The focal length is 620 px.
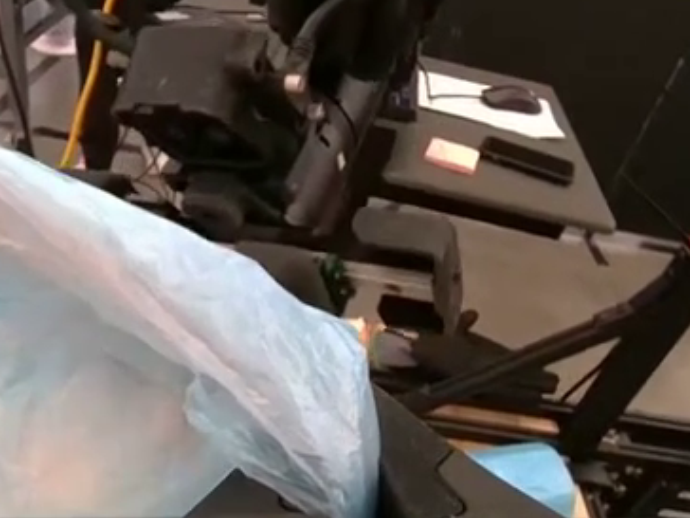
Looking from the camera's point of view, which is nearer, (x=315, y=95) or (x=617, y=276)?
(x=315, y=95)

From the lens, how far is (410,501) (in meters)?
0.065

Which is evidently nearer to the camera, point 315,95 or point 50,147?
point 315,95

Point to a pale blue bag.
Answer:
(0, 346)

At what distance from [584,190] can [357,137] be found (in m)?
0.838

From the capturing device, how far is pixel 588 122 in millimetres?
2517

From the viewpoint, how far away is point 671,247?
2.755 m

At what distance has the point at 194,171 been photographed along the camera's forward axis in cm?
24.1

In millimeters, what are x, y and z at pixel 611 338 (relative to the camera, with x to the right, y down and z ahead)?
(264, 81, 636)

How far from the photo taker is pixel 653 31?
7.551 feet

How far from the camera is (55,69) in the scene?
2.822 meters

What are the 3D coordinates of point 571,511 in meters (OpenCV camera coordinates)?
(0.243, 0.273, 0.671)

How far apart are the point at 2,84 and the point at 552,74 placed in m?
2.336

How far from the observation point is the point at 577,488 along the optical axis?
0.695m

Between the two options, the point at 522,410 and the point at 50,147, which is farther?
the point at 50,147

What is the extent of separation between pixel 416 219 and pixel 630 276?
2707 mm

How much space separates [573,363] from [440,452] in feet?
2.459

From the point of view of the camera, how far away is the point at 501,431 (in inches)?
28.91
